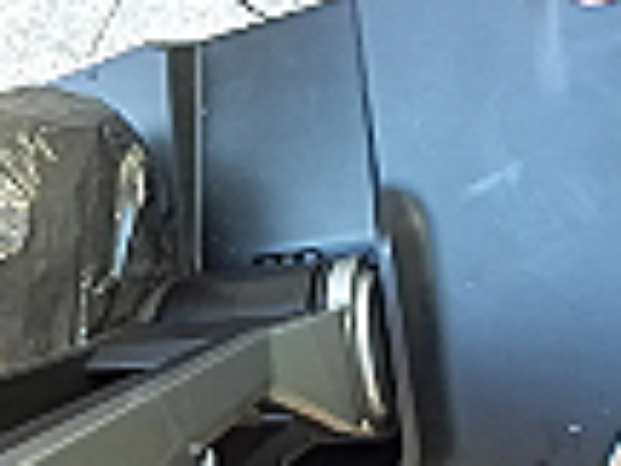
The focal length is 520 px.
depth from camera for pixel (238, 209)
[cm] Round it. Approximately 49 cm.
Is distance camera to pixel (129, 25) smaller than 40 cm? No
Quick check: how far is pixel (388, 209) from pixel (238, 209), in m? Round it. Somewhere around 0.15 m.
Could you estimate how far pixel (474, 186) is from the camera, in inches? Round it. 16 in, roughly.
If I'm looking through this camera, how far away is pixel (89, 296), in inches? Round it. I'd estimate 13 in.
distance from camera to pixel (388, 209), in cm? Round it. Depth: 41 cm.
